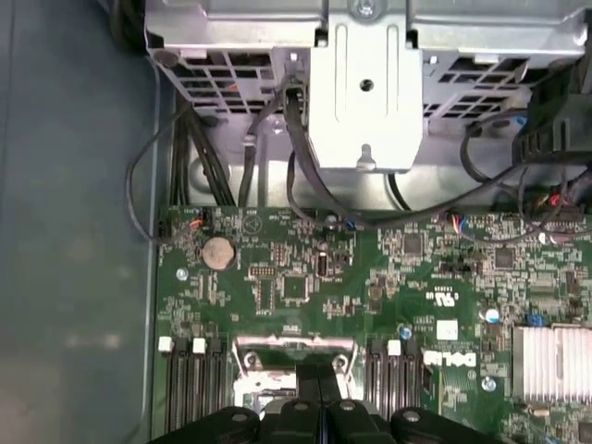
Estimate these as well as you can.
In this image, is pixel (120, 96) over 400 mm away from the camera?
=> no
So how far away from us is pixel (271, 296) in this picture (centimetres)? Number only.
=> 23
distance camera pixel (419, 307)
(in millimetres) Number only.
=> 231
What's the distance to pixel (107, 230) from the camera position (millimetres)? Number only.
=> 178
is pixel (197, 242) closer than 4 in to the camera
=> no
